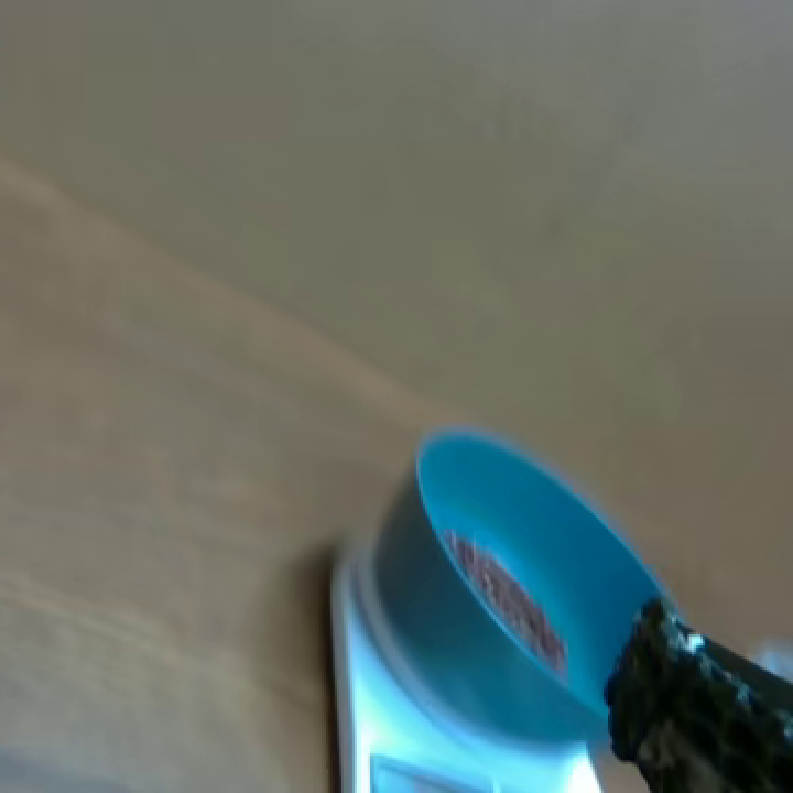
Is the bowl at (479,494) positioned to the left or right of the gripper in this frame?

right

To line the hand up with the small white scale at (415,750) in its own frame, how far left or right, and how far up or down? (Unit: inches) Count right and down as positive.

[+2.1, +8.1]

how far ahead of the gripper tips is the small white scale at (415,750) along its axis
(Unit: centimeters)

14.4

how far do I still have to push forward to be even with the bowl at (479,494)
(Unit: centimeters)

27.8

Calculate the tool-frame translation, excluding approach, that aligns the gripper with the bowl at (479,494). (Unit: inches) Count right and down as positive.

[+4.2, +6.3]

